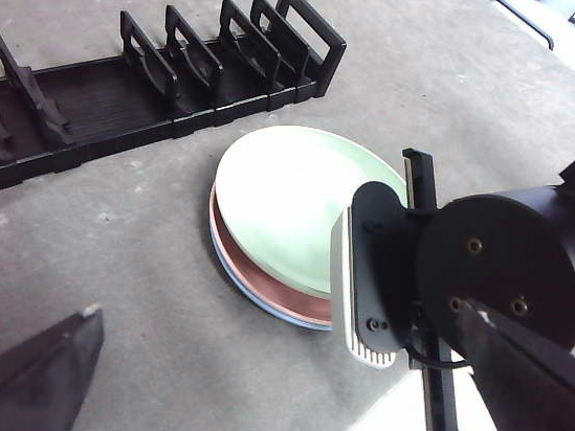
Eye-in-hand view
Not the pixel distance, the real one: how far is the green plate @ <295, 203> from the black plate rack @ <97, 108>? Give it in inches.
8.8 inches
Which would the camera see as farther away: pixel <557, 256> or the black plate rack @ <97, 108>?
The black plate rack @ <97, 108> is the more distant one.
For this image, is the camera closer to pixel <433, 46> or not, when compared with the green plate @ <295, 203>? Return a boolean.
False
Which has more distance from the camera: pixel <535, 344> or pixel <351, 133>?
Pixel <351, 133>.
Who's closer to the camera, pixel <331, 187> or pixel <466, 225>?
Pixel <466, 225> is nearer the lens.
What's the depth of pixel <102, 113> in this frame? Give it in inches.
That's 18.7 inches.
